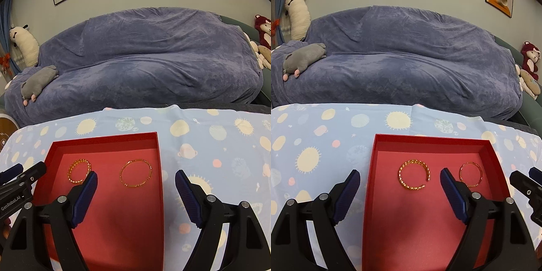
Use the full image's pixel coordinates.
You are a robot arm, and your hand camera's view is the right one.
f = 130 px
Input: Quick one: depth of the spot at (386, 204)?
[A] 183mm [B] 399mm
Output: A
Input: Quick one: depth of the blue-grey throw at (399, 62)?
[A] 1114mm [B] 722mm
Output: B
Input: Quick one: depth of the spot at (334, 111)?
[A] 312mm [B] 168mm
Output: A
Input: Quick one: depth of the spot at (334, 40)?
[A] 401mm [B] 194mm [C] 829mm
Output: C
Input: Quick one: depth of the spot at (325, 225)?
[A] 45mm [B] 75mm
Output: A
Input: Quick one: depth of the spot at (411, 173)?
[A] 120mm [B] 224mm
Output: B
